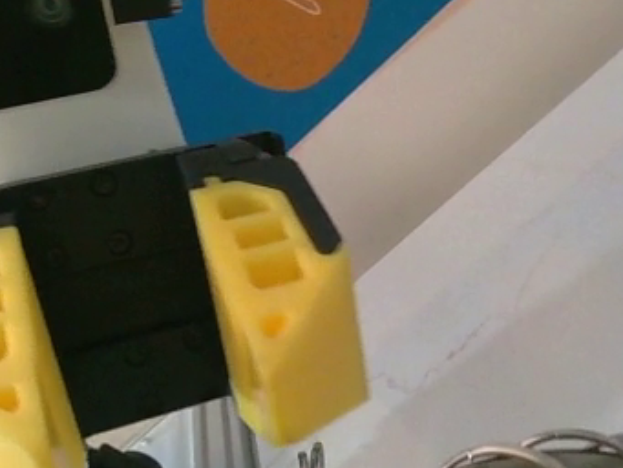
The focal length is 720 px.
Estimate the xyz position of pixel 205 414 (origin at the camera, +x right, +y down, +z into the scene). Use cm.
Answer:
(-11.2, 19.1, 75.1)

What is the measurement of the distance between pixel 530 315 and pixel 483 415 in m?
0.086

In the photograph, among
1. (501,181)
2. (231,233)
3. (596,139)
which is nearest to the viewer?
(231,233)

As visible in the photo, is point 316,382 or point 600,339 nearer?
point 316,382

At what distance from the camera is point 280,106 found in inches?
28.45

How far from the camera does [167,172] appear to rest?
0.175m

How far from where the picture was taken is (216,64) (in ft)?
2.292

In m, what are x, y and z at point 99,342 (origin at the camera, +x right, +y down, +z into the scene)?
(-0.054, 0.028, 0.181)

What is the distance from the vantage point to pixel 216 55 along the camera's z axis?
69.5cm

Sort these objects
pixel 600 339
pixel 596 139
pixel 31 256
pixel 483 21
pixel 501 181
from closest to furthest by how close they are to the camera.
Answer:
pixel 31 256 → pixel 600 339 → pixel 596 139 → pixel 501 181 → pixel 483 21

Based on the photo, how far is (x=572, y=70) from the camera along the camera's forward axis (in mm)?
761

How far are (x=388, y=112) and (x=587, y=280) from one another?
1.017ft

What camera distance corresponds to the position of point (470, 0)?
0.717 m

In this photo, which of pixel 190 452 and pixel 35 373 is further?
pixel 190 452

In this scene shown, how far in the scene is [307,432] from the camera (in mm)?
122

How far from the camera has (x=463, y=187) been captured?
2.581 ft

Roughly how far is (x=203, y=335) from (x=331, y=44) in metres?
0.565

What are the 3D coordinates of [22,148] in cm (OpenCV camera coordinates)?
(-6.9, -2.0, 17.3)

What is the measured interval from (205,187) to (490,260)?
470 millimetres

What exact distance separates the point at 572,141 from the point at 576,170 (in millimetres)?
45

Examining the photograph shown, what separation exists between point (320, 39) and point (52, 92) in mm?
566

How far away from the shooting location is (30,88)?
0.164m

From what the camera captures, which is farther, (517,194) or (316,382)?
(517,194)
